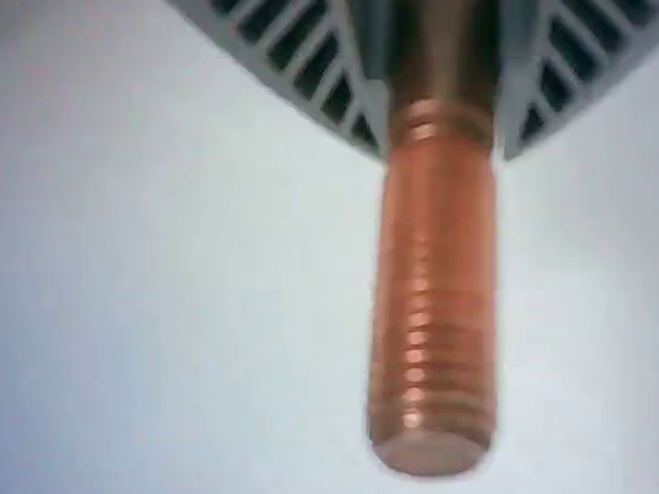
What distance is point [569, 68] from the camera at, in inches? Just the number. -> 2.7
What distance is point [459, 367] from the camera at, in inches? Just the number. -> 2.4
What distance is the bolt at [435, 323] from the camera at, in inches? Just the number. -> 2.4
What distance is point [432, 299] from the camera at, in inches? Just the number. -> 2.5
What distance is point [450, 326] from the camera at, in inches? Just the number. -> 2.4
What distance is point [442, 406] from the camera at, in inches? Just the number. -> 2.3
